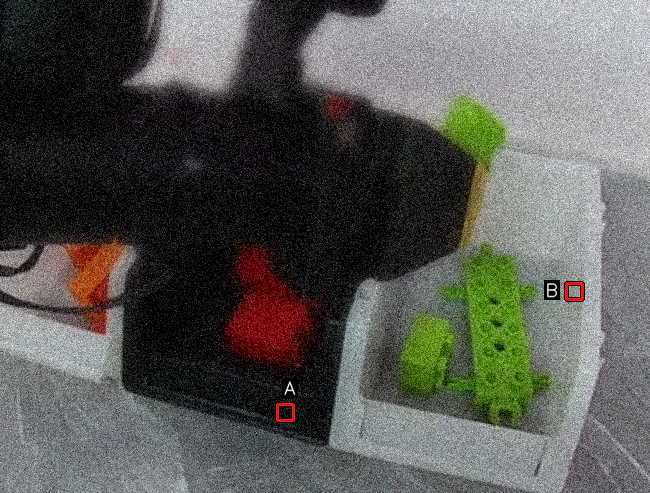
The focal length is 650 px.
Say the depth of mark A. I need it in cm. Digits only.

31.6

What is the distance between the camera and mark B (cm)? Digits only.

32.9

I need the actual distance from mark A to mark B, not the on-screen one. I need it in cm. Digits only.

16.7

